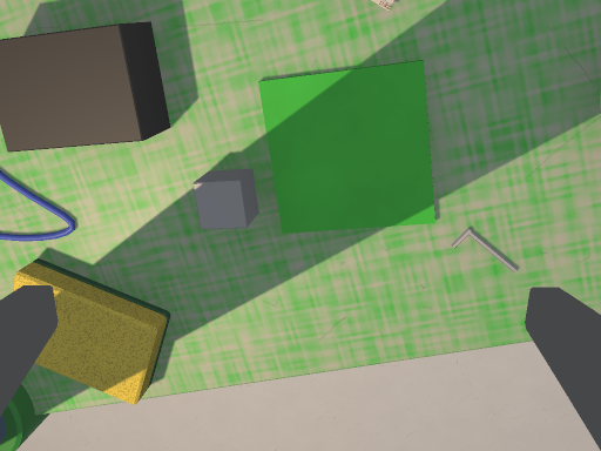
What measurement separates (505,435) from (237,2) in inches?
56.41

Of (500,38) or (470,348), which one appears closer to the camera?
(500,38)

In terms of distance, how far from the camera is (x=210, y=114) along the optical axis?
1.284 ft

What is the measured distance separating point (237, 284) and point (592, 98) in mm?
254

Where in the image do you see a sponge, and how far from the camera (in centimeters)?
(99,332), 43.4 centimeters

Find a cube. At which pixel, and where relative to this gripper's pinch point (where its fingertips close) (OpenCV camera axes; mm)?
(225,199), offset (-44, -35, 236)

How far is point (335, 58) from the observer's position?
1.195ft

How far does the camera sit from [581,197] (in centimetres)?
36.4

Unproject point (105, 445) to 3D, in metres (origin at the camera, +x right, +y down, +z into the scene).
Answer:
(-0.577, 0.649, 1.788)

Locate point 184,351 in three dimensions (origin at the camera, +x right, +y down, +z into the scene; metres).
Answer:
(-0.087, 0.095, 0.458)

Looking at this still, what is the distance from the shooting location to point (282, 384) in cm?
159.3

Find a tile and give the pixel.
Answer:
[350, 148]

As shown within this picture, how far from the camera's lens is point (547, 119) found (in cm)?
35.3

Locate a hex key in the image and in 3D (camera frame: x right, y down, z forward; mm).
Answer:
(485, 246), at (117, 13, 382)

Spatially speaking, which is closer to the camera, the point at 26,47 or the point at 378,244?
the point at 26,47

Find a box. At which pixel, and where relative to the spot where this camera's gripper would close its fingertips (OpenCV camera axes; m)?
(81,88), offset (-0.127, -0.099, 0.217)

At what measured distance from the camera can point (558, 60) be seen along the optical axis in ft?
1.119

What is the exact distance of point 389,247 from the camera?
0.398 meters

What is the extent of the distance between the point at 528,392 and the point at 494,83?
4.226 ft

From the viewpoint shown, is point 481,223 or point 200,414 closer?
point 481,223

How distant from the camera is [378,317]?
0.417 m

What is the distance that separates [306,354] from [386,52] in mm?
216
